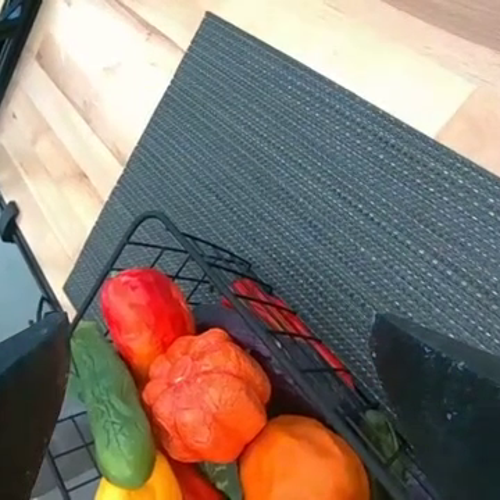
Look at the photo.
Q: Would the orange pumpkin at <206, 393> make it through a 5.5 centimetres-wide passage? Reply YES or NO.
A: NO
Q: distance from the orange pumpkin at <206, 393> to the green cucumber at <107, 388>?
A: Close to 6.4 centimetres.
